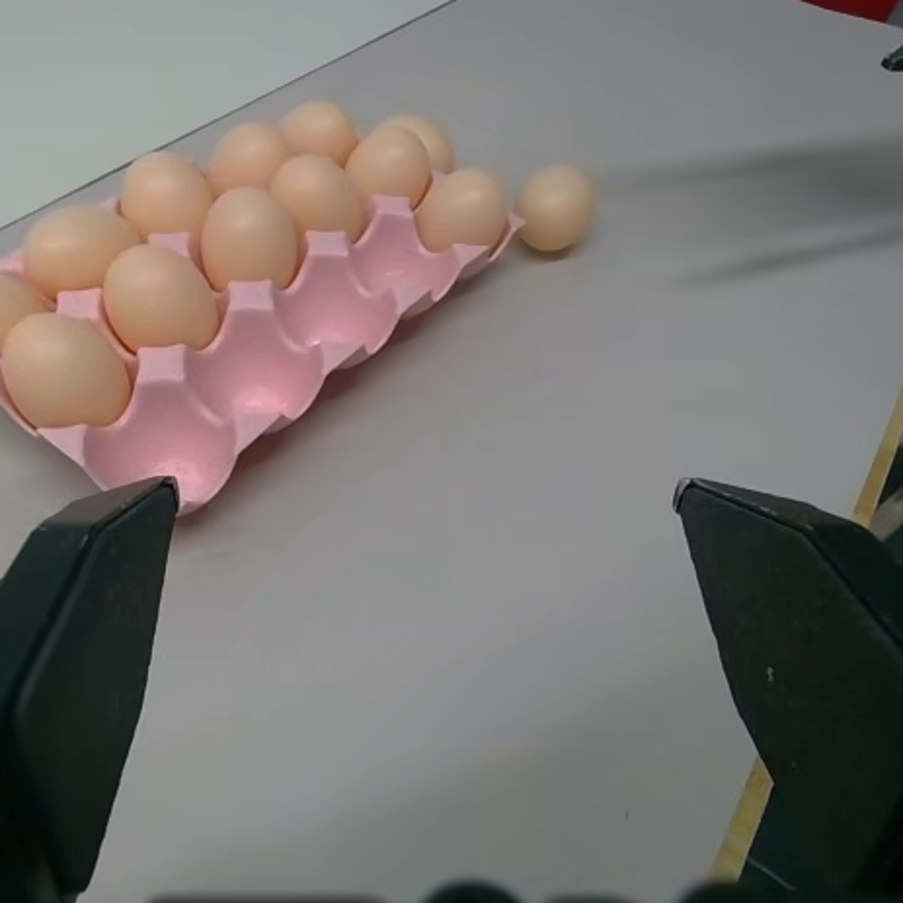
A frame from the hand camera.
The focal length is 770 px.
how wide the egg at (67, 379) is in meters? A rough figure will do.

about 0.04 metres

